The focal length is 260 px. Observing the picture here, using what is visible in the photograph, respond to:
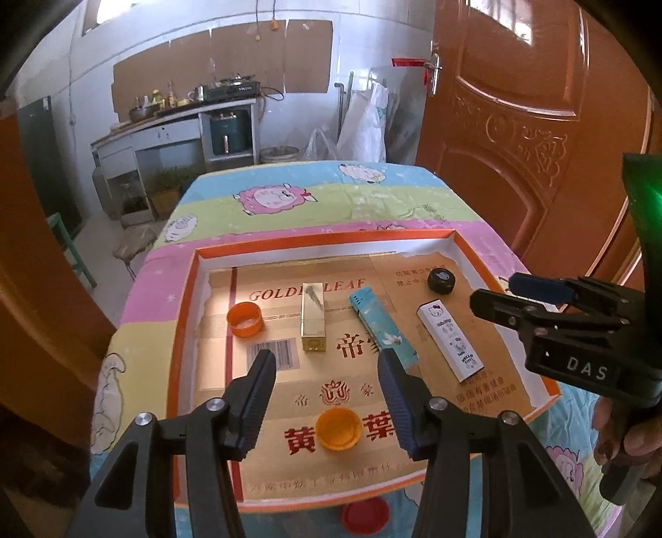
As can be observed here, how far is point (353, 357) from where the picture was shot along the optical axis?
0.19 metres

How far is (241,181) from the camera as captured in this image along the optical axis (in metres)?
0.43

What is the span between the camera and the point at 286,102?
4.895ft

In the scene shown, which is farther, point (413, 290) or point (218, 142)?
point (218, 142)

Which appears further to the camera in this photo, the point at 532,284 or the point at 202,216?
the point at 202,216

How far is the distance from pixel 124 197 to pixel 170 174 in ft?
1.35

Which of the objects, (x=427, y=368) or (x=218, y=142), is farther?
(x=218, y=142)

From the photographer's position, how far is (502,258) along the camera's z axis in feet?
1.02

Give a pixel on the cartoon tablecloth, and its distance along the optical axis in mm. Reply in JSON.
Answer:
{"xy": [289, 206], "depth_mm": 361}

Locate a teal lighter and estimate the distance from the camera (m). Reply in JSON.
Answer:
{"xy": [381, 326], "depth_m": 0.200}

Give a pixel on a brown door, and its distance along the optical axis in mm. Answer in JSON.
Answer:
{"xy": [516, 145], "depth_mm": 446}

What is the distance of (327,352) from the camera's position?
0.20 meters

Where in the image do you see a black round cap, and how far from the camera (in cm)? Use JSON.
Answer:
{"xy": [442, 280], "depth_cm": 24.1}

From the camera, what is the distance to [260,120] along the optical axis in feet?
5.01

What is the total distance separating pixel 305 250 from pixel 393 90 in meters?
1.98

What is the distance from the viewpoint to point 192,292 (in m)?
0.21

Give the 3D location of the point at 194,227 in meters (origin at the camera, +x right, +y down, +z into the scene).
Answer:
(-0.193, -0.089, 0.321)

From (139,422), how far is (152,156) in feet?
6.52

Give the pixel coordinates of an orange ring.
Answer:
[244,317]

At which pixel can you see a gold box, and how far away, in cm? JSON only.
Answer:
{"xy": [313, 316], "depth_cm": 19.6}

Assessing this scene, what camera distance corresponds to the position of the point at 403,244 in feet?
0.92

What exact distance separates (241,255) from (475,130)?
0.79m

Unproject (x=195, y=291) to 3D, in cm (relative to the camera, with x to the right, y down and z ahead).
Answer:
(-12.5, 0.2, 21.6)
